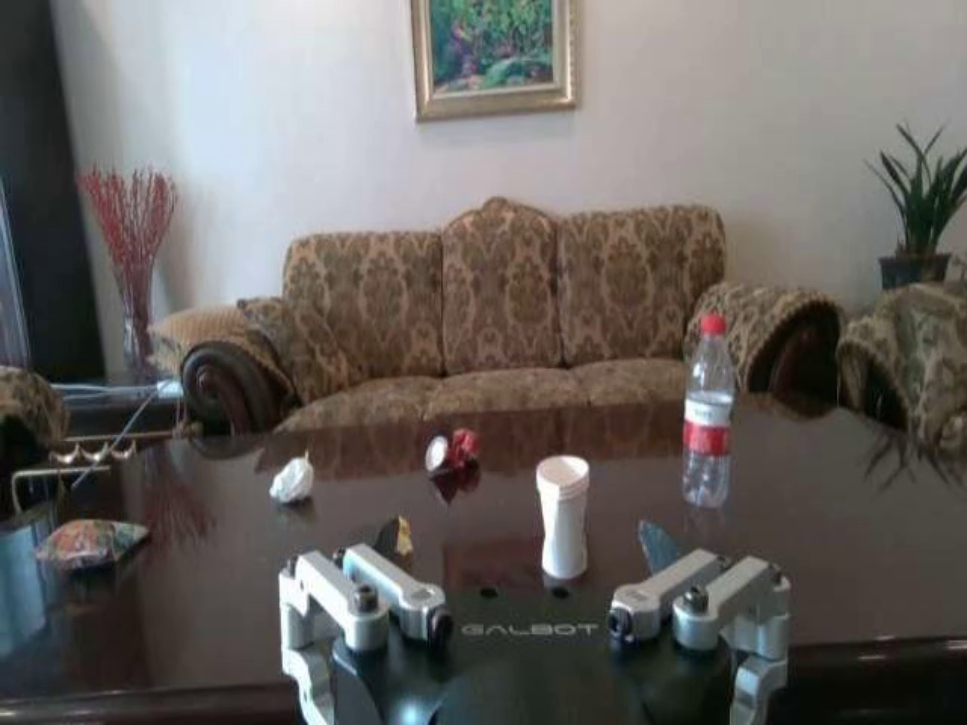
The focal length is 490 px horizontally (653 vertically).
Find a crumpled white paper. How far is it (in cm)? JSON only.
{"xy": [290, 481], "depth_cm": 81.1}
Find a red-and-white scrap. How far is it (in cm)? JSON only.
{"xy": [451, 449], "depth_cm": 89.7}
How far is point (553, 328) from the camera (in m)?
2.197
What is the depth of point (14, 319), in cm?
219.5
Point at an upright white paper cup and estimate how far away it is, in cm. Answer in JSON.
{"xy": [562, 517], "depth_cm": 54.5}
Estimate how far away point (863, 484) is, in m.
0.725
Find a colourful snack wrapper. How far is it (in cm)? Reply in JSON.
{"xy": [91, 541], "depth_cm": 66.0}
